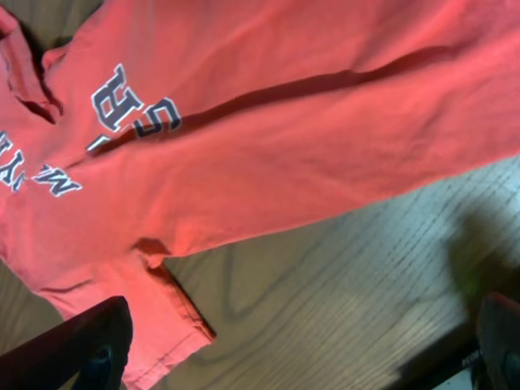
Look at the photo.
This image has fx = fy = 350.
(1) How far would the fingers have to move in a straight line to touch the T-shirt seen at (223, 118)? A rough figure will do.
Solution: The gap is 20 centimeters.
